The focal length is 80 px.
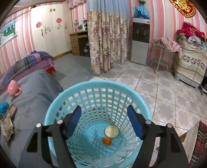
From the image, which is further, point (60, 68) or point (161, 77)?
point (60, 68)

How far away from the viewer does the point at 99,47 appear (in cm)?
98.3

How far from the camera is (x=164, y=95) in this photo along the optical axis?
2.639 feet

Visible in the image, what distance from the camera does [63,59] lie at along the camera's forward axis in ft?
7.04

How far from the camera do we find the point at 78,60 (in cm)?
186.5

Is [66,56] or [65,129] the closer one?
[65,129]

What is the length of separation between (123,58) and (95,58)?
67.4 centimetres

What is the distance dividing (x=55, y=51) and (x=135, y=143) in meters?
2.98

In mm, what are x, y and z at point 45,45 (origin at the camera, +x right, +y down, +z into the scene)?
(-1854, -1257, 1809)

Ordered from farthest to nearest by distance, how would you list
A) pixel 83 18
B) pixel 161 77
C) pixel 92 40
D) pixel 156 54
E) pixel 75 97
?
pixel 83 18, pixel 156 54, pixel 161 77, pixel 92 40, pixel 75 97

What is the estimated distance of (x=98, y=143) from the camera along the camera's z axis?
283 millimetres

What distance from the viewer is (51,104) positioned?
178mm

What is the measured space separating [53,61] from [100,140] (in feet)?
9.06

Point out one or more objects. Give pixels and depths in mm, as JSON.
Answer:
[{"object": "basket", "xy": [98, 84], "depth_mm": 254}]

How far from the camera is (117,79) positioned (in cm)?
114.3

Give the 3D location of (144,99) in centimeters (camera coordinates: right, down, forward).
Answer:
(46.0, 16.1, 80.6)

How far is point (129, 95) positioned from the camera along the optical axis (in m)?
0.21

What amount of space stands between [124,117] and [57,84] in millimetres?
507
